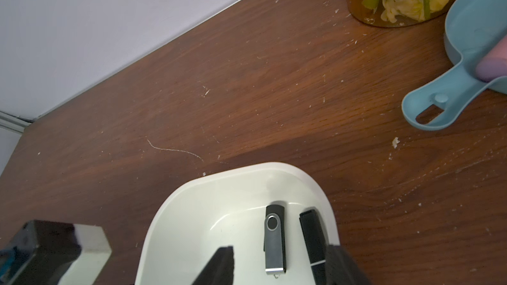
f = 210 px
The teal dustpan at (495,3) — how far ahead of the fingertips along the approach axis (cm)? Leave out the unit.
19.3
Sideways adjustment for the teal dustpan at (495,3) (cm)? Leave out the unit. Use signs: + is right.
+22.8
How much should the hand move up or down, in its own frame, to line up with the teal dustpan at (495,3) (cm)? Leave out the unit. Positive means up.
+10.5
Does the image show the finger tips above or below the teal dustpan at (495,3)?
below
